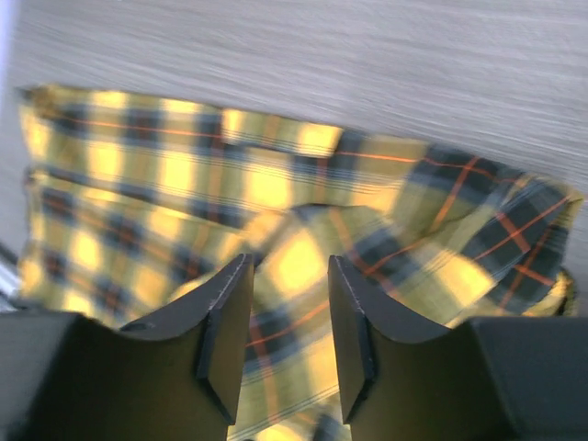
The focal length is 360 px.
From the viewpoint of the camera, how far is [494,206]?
0.759 feet

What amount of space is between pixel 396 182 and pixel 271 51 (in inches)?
8.45

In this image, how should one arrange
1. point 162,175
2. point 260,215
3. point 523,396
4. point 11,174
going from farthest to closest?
point 11,174
point 162,175
point 260,215
point 523,396

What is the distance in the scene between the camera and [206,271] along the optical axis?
1.415ft

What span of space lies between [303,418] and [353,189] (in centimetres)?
25.0

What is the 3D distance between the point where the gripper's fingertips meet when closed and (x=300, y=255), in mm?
199

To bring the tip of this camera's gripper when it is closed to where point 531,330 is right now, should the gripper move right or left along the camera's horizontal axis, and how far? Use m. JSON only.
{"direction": "right", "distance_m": 0.025}

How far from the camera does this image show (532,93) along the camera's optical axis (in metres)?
0.283

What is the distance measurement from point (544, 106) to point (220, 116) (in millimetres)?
307

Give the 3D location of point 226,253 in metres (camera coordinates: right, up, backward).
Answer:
(-0.079, -0.038, -0.413)

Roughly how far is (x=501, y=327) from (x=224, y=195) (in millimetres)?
390

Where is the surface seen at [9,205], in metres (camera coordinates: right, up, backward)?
(-0.516, 0.027, -0.643)

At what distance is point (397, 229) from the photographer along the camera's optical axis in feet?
0.931

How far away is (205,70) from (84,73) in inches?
9.32

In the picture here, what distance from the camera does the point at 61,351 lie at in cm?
3.4

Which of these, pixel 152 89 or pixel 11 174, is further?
pixel 11 174

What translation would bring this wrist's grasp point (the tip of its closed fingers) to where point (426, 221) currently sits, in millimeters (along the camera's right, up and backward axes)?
(101, 17, -119)

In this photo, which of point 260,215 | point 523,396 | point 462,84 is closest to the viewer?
point 523,396

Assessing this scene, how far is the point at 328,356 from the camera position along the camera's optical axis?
30.3 cm

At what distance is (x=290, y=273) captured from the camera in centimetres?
35.6

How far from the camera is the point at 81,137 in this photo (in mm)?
507

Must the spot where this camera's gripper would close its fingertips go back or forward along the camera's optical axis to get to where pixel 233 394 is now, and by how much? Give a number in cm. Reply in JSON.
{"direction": "back", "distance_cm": 4.3}

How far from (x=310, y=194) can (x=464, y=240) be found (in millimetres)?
153

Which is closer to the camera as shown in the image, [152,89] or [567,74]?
[567,74]

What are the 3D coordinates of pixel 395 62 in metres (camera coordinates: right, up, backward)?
(0.093, 0.147, -0.332)

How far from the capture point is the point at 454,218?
0.253 meters
